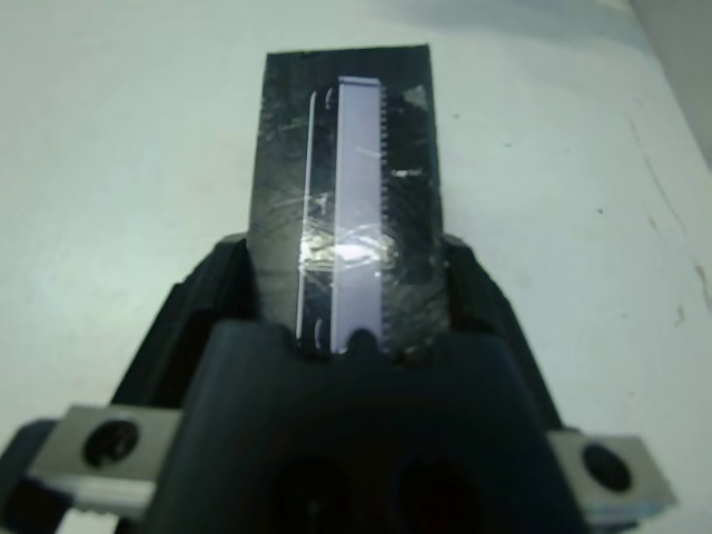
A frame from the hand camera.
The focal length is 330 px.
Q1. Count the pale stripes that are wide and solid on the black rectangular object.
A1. One

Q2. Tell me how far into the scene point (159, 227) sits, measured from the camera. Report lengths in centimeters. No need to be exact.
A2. 14 cm

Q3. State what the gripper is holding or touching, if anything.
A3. It appears to be holding a shiny black rectangular object with a pale stripe along it.

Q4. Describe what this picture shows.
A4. A dark robotic gripper is seen from its wrist camera above a white surface, with a shiny black rectangular object bearing a pale lengthwise stripe between its jaws.

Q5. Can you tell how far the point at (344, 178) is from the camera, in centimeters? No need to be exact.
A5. 10 cm

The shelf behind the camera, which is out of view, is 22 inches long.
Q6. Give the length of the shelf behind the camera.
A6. 22 inches

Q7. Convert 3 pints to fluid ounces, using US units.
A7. Three US pints equal 48 US fluid ounces.

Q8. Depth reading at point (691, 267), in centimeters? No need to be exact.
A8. 17 cm

